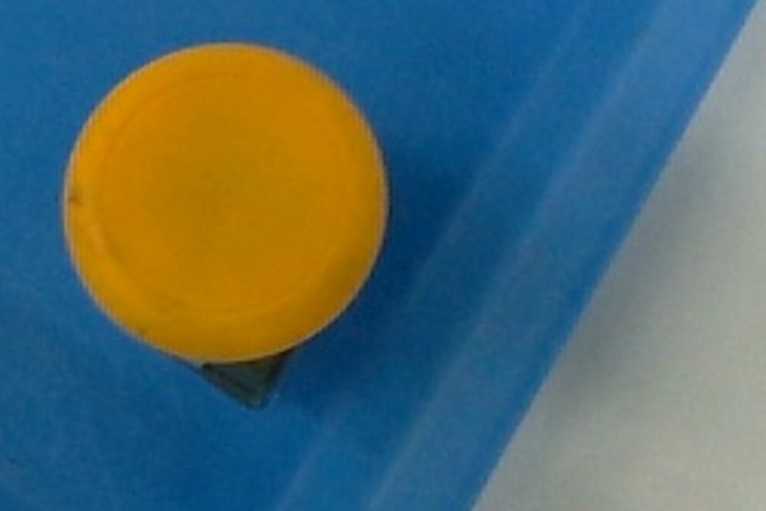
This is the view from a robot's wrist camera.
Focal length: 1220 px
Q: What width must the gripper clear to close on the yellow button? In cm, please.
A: Just about 3.9 centimetres.
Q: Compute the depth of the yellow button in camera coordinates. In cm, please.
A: About 14.6 centimetres from the camera.
